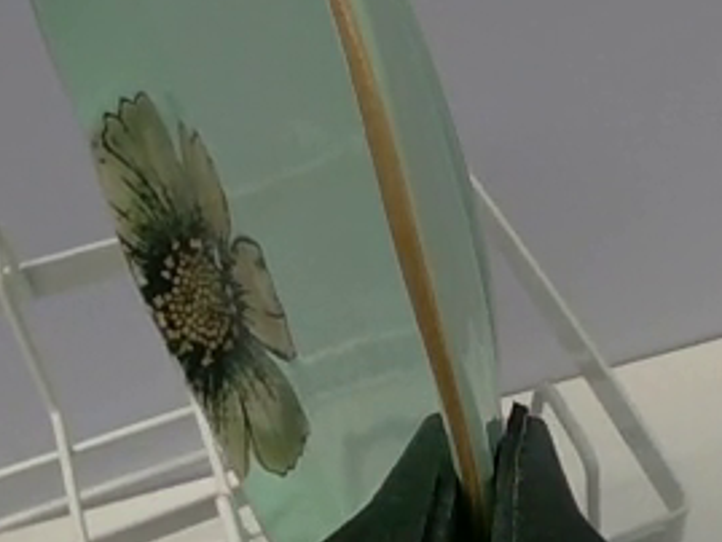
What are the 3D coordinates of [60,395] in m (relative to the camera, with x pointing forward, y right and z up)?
(0.514, -0.137, -0.058)

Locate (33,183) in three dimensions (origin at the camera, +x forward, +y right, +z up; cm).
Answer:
(42.8, -12.3, 3.3)

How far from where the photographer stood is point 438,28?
0.419m

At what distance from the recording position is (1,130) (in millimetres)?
410

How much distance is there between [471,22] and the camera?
1.380ft

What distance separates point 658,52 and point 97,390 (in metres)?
0.300

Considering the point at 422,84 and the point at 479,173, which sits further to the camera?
the point at 479,173

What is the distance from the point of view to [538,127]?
0.461m

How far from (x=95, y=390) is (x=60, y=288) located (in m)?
0.204

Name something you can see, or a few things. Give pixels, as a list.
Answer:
- flower motif (197, 296)

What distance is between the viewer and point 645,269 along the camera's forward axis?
0.535 metres

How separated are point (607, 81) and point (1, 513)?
36.2 cm

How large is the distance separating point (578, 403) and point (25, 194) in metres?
0.299

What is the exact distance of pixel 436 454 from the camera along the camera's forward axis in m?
0.126

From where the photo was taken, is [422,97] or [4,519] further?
[4,519]

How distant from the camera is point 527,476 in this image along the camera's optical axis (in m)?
0.116

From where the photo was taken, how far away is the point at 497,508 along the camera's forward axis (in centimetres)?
10.7

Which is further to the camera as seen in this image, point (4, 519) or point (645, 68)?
point (4, 519)
